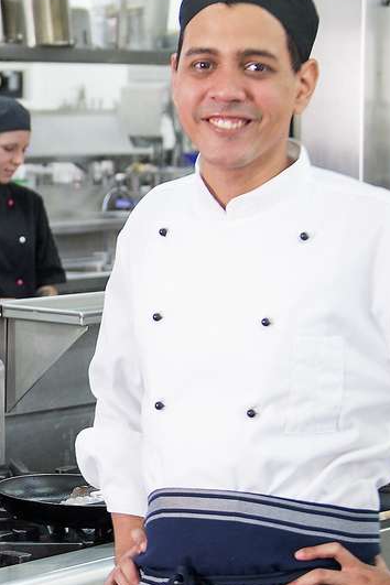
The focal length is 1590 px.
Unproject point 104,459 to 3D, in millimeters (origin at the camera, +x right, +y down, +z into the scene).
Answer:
(-116, 214, 2024)

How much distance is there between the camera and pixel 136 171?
26.7ft

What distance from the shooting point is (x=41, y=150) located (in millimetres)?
7749

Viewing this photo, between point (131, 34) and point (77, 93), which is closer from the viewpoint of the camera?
point (131, 34)

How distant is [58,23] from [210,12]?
17.4 ft

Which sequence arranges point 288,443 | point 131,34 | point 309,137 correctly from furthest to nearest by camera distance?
point 131,34 → point 309,137 → point 288,443

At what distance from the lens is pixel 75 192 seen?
7.84 metres

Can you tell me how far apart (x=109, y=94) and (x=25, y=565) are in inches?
278

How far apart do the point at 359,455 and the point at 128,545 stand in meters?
0.39

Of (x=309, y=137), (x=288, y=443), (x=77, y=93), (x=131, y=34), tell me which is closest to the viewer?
(x=288, y=443)

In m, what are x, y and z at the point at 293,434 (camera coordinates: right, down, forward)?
(0.11, 0.16, 1.75)

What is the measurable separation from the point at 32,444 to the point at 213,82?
1.69m

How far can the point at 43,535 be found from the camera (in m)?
2.72

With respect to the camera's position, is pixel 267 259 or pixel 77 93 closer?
pixel 267 259

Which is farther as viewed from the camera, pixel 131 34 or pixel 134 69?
pixel 134 69

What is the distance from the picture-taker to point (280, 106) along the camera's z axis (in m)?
1.79

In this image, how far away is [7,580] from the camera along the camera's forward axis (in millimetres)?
2375

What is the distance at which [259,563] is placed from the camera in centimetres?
177

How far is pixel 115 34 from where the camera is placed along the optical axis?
7.65 m

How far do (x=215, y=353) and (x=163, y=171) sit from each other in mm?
6464

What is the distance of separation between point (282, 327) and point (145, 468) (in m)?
0.28

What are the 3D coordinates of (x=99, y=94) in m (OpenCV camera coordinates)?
(-0.56, -1.16, 9.35)

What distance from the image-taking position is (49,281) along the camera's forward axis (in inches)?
197
